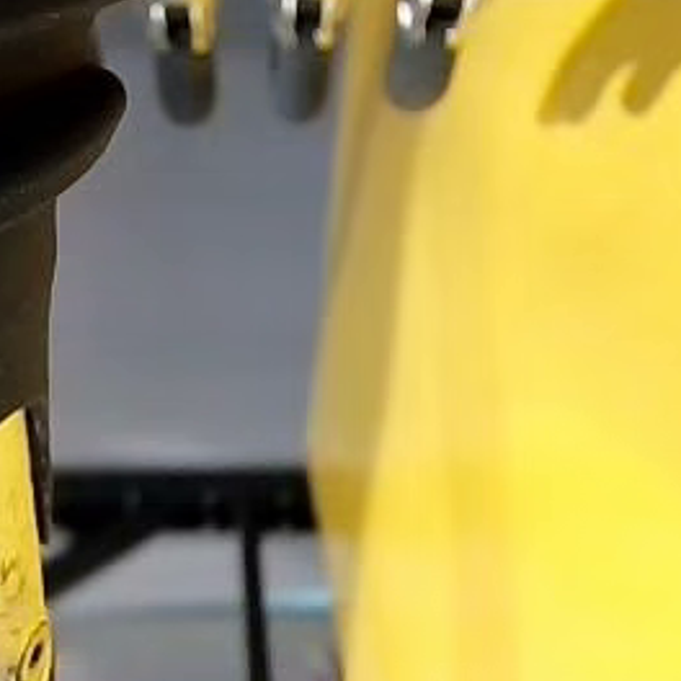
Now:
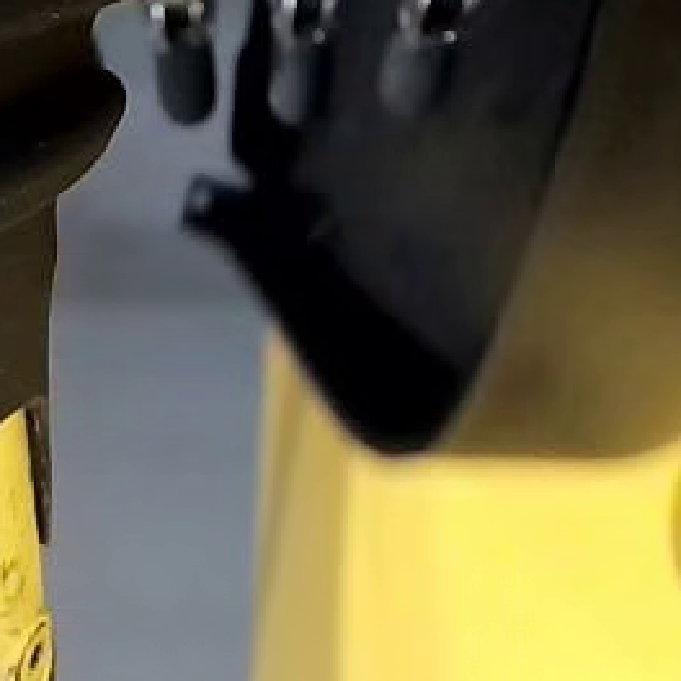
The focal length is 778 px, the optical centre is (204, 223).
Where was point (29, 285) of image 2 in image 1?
on the gripper
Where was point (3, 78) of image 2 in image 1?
on the gripper
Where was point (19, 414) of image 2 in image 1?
on the gripper
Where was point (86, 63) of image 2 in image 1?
on the gripper
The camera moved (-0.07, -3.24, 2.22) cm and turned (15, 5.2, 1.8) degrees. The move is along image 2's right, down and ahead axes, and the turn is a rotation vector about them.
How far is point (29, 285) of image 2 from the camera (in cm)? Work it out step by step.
Match in image 1: it moves with the camera, so can't triangulate
Depth by eye ~ 8.0 cm
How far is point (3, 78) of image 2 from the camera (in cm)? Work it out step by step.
Match in image 1: it moves with the camera, so can't triangulate
Depth by eye ~ 6.1 cm
